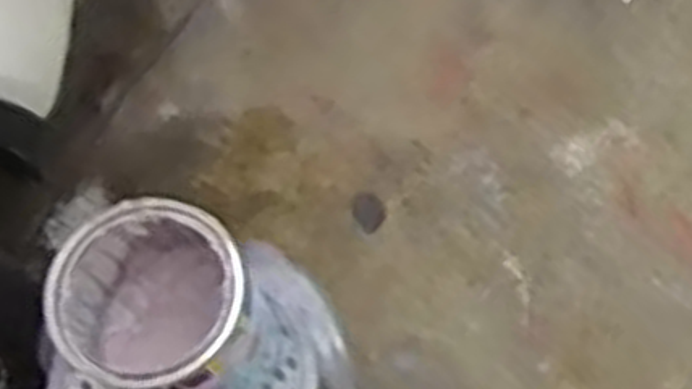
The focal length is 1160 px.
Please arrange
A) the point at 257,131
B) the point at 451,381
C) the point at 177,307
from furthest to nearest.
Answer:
the point at 257,131 > the point at 451,381 > the point at 177,307

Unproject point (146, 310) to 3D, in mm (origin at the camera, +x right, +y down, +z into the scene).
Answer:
(-197, 116, 1181)

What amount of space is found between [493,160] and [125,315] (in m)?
0.741

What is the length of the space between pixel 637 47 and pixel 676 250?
13.42 inches

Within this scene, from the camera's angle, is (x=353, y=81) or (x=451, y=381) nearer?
(x=451, y=381)

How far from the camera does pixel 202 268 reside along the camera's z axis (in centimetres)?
117.1

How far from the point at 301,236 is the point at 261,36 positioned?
35.7cm

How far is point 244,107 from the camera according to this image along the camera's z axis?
1826 millimetres

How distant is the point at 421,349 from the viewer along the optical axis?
1.642m

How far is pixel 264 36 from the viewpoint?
1.880 meters

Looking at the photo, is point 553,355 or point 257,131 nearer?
point 553,355

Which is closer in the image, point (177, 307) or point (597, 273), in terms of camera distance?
point (177, 307)

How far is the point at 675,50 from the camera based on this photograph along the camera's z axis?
1.766 meters

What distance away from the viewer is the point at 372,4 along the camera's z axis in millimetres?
1896

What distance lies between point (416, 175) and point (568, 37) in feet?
1.114

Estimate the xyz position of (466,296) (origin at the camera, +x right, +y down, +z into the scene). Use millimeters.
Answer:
(174, 148, 1670)

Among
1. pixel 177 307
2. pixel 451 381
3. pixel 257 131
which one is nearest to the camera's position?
pixel 177 307

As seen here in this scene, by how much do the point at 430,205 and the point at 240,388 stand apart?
2.018ft

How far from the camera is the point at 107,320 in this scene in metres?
1.169

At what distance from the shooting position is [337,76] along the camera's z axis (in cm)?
184.2

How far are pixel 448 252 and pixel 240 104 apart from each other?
1.347 ft

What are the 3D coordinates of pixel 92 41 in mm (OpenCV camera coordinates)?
(-399, -244, 1890)

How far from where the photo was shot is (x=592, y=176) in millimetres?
1712
